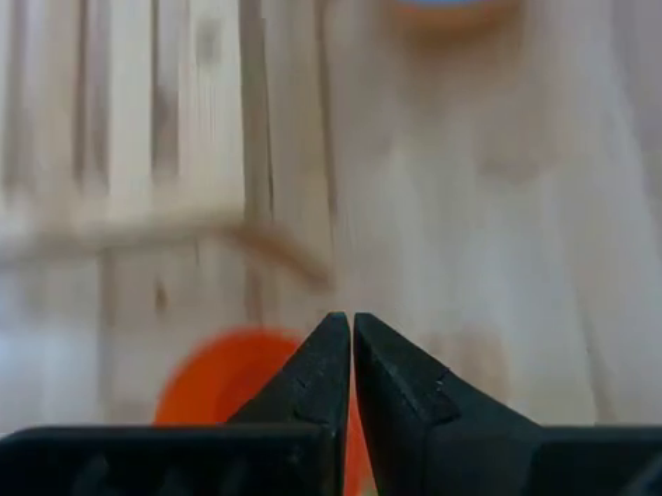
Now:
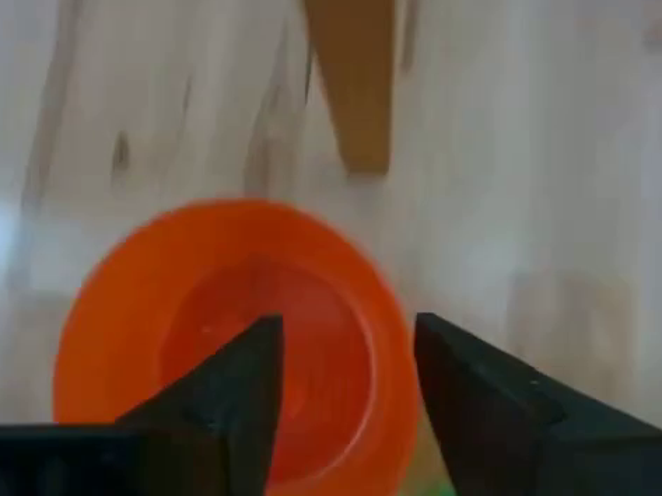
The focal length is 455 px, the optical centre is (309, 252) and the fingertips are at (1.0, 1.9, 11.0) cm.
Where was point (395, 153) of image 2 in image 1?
[339, 276]
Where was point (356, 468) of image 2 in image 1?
[347, 484]
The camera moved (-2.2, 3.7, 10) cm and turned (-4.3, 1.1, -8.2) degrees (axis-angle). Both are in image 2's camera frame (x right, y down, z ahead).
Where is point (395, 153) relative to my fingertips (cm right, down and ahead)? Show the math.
In image 1: (339, 276)
Lens distortion: small
Without the rotation = (339, 276) rotated by (4.3, -1.1, 8.2) degrees = (329, 245)
Disparity in y = 245 − 153 = 92 px
Pixels from centre = 245 − 252 = -7 px
Depth = (focal length × move down − pixels from centre × move ahead) / disparity = (455 × 3.7 − (-7) × 10) / 92 = (1683.5 − (-70)) / 92 = 1753.5 / 92 = 19.1 cm
Right of the camera = (x − centre x) × depth / focal length = (395 − 309) × 19.1 / 455 = 3.6 cm
Down from the camera = (y − centre y) × depth / focal length = (153 − 252) × 19.1 / 455 = -4.2 cm
Offset = (right, down, depth) − fingertips = (3.6, -4.2, 19.1) − (1.0, 1.9, 11.0) = (2.6, -6.1, 8.1) cm
Would closing now pinch that exact spot? no
